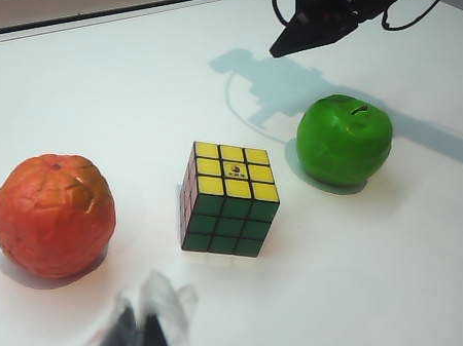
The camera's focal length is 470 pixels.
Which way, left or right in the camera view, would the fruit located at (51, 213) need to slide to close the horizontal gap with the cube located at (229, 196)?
Right
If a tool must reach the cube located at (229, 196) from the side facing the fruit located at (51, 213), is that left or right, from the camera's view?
Left
